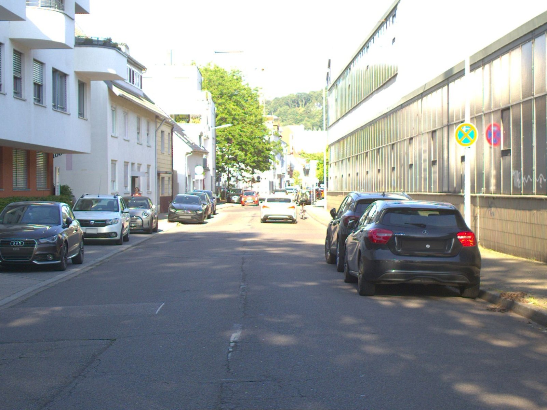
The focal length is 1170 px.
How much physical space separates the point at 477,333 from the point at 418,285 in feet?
13.1

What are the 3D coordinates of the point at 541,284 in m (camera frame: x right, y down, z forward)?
(4.09, 1.21, 17.96)

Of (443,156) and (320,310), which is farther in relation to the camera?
(443,156)

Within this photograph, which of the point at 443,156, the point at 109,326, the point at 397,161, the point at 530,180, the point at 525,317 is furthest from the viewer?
the point at 397,161

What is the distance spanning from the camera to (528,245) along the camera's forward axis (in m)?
24.0

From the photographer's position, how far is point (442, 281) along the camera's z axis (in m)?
17.1

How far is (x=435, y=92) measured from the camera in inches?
1468

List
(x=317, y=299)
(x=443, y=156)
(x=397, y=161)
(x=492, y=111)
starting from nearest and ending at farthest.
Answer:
1. (x=317, y=299)
2. (x=492, y=111)
3. (x=443, y=156)
4. (x=397, y=161)

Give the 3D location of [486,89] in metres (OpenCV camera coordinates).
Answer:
(5.22, -2.83, 28.81)

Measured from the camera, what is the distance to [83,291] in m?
18.3

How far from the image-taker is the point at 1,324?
13888mm

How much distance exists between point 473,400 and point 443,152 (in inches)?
1081

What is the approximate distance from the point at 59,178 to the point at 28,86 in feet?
35.9

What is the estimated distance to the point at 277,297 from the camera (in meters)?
16.8

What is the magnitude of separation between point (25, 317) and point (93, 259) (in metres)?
12.8

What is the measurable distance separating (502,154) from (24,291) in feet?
41.2

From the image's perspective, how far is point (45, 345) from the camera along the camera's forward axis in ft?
38.9

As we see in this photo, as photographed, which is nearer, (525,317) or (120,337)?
(120,337)

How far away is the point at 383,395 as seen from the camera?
8.93 meters

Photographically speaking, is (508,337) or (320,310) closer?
(508,337)

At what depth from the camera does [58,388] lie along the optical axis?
933cm

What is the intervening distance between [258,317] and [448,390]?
16.9 ft

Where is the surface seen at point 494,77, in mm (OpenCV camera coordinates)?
(5253, -3017, 27902)
